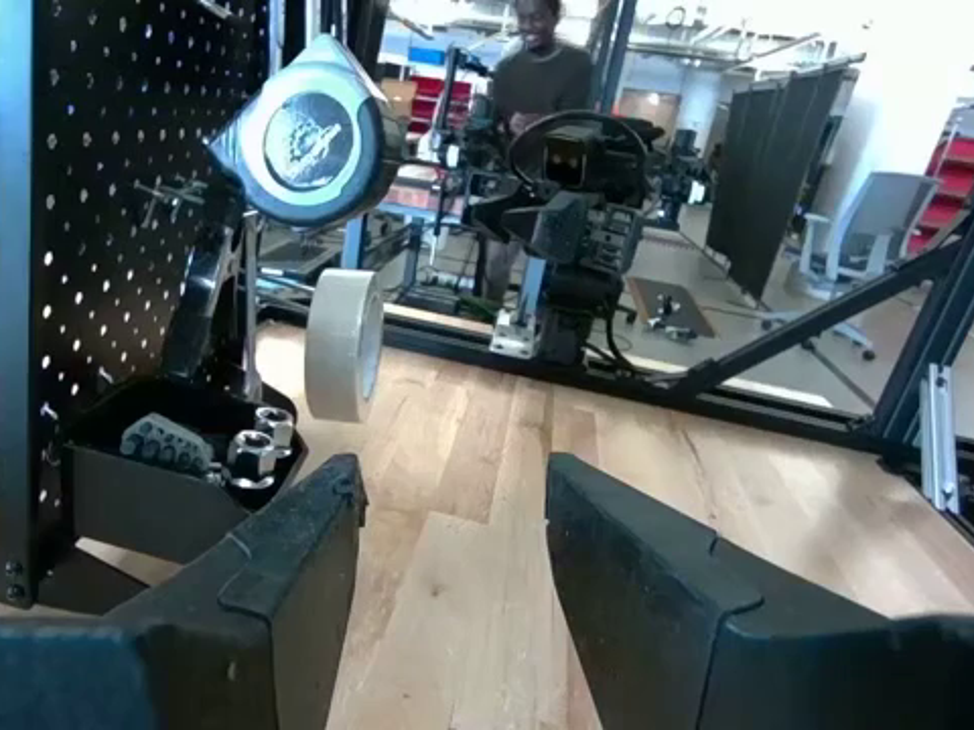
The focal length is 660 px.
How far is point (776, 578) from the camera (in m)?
0.07
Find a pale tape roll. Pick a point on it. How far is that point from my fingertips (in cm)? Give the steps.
Where the fingertips would meet: at (461, 486), depth ~ 11.0 cm
Pale tape roll: at (343, 327), depth ~ 44.5 cm
Forward = object depth - fingertip depth = 44.5 - 11.0 = 33.5 cm
Right of the fingertips ~ -4.8 cm
Down from the fingertips ~ -4.9 cm
Straight-line distance = sqrt(forward**2 + right**2 + down**2) = sqrt(33.5**2 + (-4.8)**2 + (-4.9)**2) = 34.2 cm
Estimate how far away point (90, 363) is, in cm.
31.4
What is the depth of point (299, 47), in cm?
40.2
